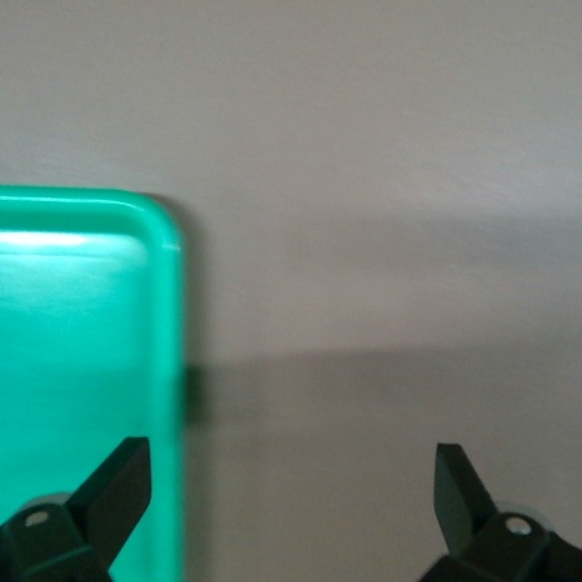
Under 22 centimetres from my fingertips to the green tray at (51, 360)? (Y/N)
Y.

